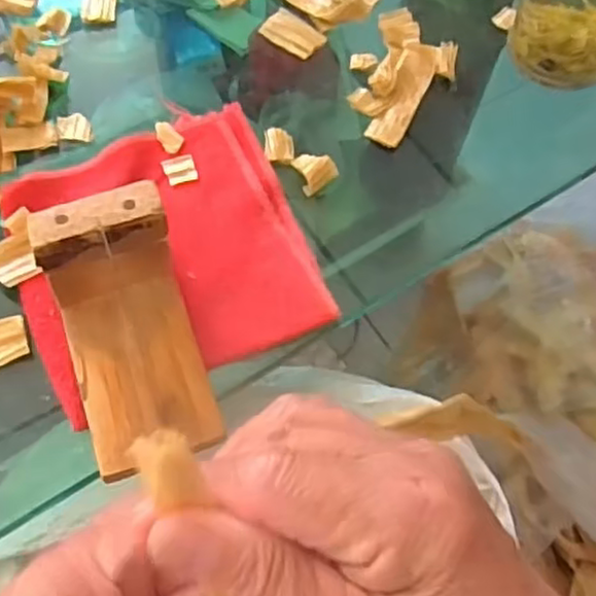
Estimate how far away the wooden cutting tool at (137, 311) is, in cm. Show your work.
Edge pixels: (51, 205), (127, 476)
True size parallel to the image plane ≈ 13.0 cm
Apparent size = √((127 - 51)² + (476 - 205)²) = 281 px
Focal length ≈ 730 px
Distance = focal length · true size / apparent size = 730 · 13.0 / 281 = 33.8 cm
